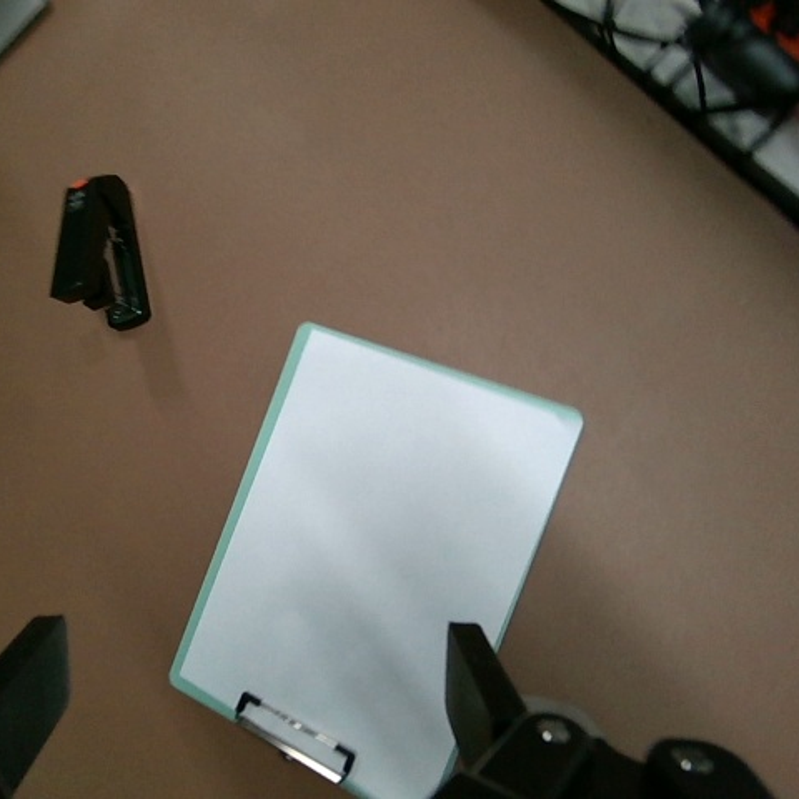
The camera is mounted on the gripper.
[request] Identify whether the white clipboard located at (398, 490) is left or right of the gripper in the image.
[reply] right
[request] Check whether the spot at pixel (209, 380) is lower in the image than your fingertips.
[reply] no
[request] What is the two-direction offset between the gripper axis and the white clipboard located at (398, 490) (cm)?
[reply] 8.2 centimetres right / 4.0 centimetres down
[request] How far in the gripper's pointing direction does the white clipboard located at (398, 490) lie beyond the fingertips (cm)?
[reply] 30.6 centimetres
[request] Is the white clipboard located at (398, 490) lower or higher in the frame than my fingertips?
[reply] higher
